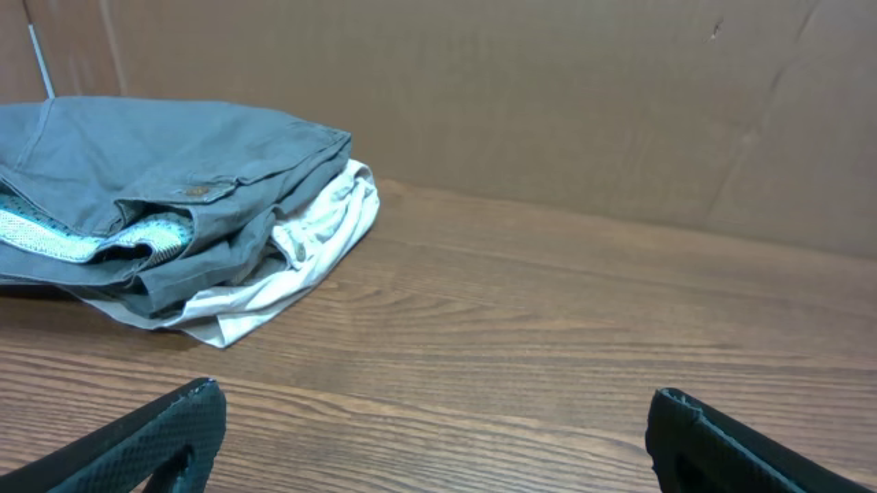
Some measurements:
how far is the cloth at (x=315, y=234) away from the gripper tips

33.2 cm

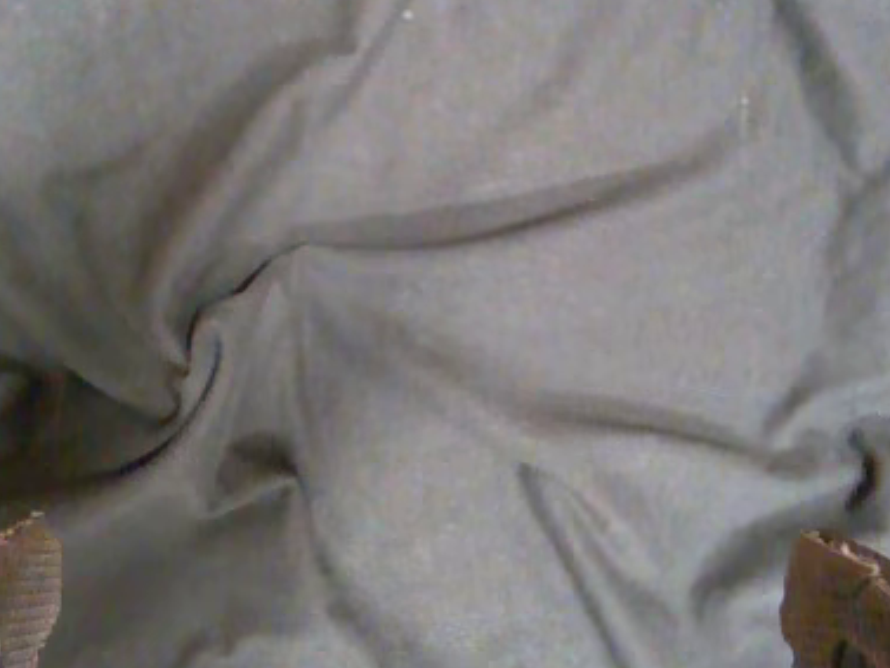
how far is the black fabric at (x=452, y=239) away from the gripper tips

19.7 cm

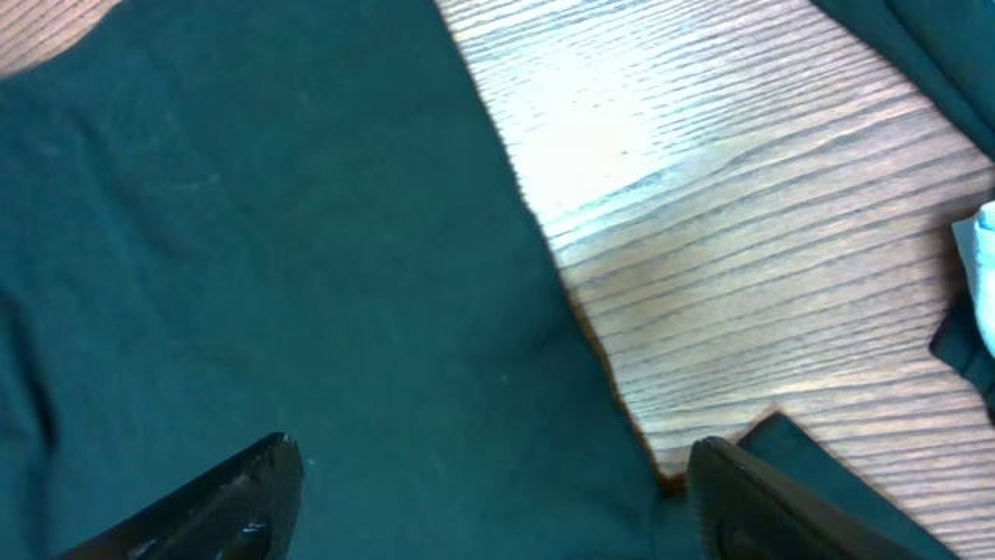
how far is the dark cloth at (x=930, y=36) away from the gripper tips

25.4 cm

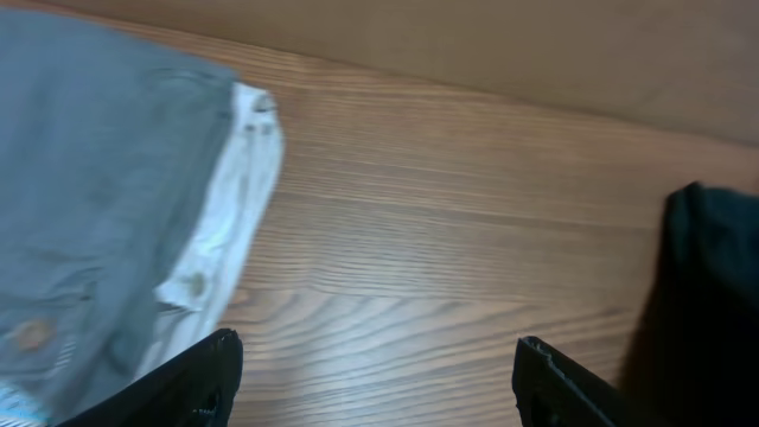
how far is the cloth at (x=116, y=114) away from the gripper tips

23.3 cm

